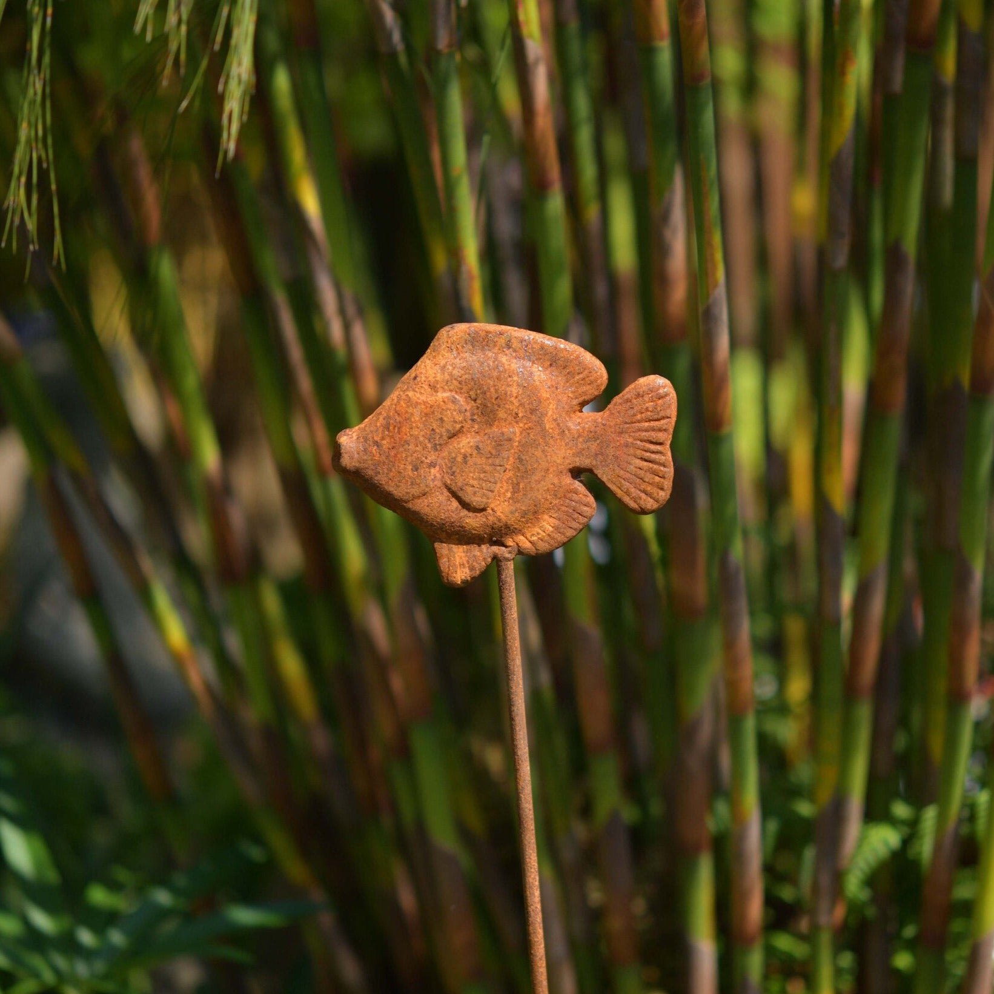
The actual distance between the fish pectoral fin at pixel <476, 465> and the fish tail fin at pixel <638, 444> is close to two inches.
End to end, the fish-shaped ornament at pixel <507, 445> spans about four inches.
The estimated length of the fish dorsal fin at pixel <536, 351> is two inches.
